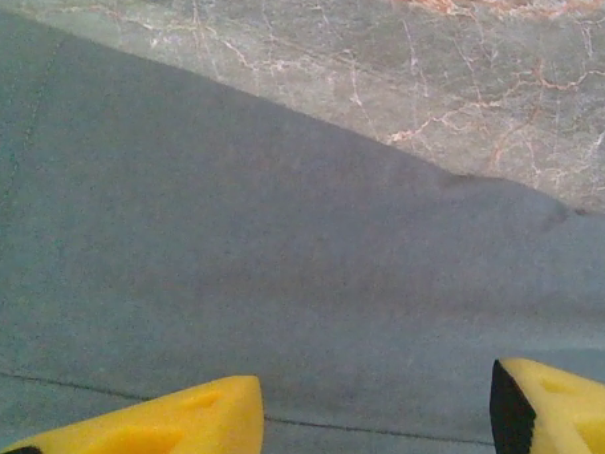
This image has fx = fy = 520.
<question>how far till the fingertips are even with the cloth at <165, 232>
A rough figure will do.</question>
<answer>About 7 centimeters</answer>
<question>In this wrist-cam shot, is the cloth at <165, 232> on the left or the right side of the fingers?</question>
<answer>Left</answer>
